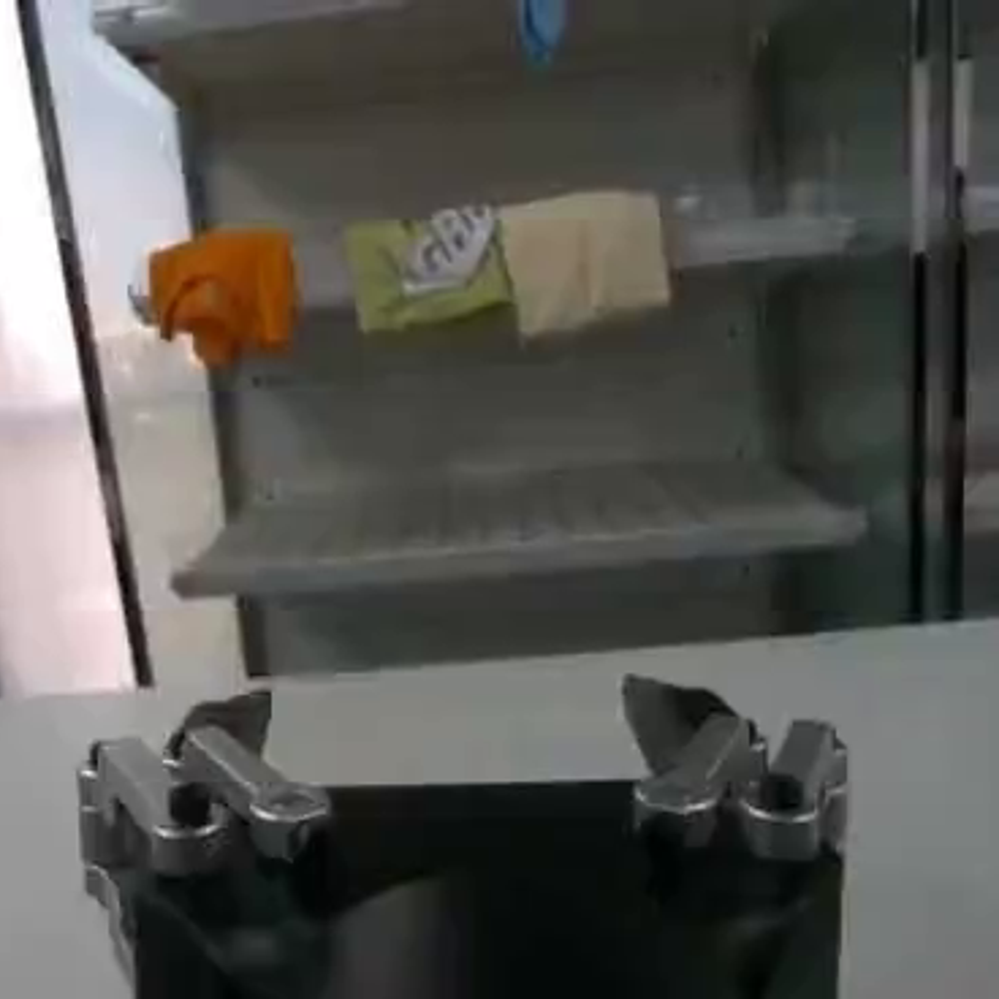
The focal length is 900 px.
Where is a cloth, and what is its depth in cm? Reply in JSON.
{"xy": [582, 240], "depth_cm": 107.9}
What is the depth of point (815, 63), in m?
1.199
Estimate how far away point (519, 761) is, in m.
0.492
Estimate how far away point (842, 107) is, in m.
1.101
